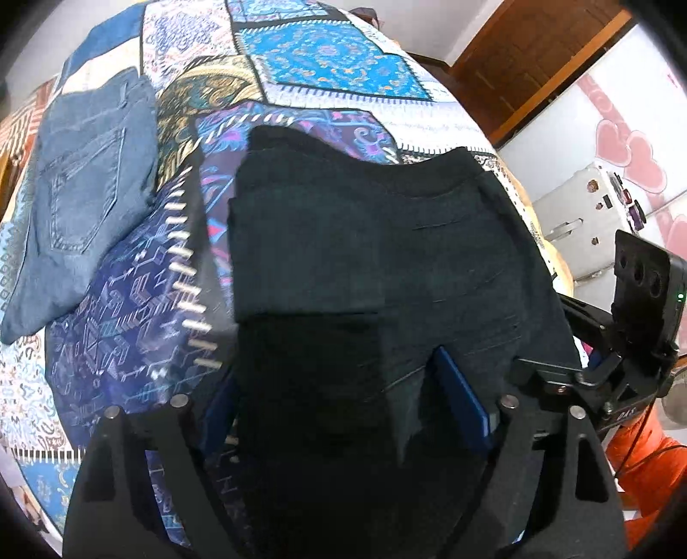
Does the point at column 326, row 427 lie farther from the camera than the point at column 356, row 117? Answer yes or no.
no

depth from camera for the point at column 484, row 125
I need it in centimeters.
143.9 cm

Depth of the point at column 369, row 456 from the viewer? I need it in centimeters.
9.1 cm

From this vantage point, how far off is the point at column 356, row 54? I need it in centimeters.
30.6 cm

